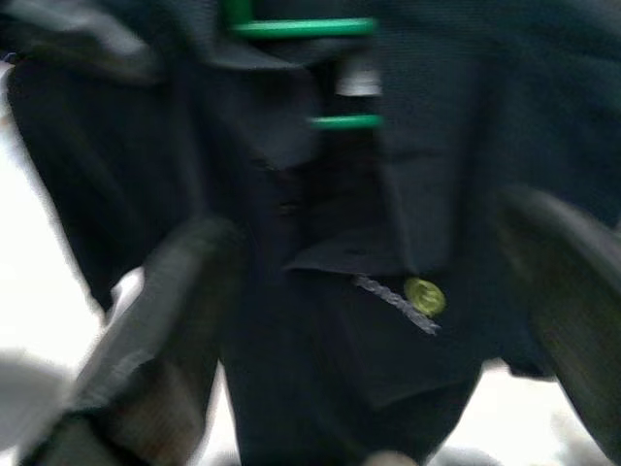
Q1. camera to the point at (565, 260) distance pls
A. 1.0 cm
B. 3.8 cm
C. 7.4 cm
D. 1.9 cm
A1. C

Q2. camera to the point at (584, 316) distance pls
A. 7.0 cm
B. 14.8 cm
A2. A

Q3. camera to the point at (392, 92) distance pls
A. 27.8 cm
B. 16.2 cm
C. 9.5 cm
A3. B

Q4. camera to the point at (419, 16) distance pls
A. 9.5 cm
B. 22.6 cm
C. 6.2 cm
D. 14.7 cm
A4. D

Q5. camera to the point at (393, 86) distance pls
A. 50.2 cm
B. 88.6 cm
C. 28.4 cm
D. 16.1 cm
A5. D

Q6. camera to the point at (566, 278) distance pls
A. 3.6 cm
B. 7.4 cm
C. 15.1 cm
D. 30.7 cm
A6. B

